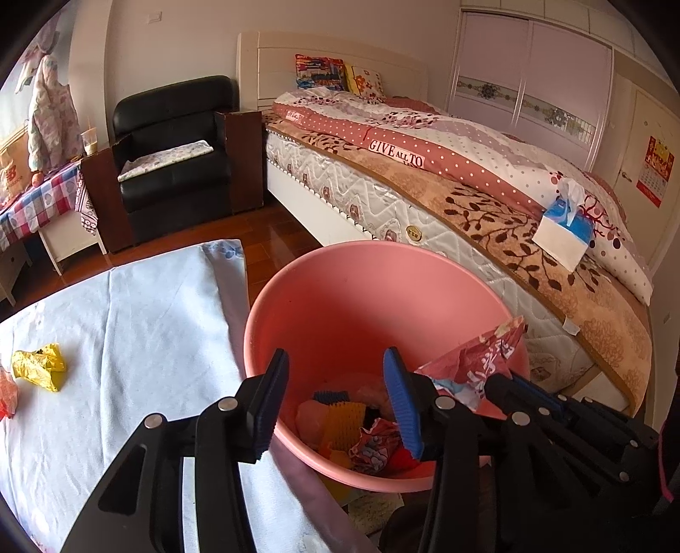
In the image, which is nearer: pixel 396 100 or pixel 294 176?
pixel 294 176

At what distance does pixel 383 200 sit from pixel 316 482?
0.607 m

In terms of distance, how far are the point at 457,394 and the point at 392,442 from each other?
0.156m

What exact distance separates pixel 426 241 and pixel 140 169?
1230 mm

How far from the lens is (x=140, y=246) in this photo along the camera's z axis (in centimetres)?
105.0

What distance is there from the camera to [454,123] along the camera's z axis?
567 mm

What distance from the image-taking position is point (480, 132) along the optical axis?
0.521 metres

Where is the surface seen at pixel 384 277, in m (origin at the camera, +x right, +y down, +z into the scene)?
(0.049, -0.013, 0.277)

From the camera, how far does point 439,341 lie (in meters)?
0.287

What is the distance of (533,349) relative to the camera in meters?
0.374

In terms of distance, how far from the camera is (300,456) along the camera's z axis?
11.9cm

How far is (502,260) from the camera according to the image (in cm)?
38.4

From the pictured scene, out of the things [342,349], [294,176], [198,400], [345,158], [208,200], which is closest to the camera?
[198,400]

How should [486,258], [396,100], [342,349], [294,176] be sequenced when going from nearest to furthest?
[342,349], [486,258], [294,176], [396,100]

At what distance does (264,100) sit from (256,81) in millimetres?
153

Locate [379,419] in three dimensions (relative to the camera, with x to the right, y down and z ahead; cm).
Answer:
(4.9, 15.4, 27.9)

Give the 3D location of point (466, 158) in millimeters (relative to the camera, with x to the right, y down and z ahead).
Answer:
(273, -277, 459)

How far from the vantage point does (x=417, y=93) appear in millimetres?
1918

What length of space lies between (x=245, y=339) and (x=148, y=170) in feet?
3.940

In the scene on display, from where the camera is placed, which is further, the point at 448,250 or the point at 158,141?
the point at 158,141

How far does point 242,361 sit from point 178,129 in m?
1.639

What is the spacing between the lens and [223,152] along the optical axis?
1.046 meters

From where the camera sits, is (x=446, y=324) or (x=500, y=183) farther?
(x=500, y=183)
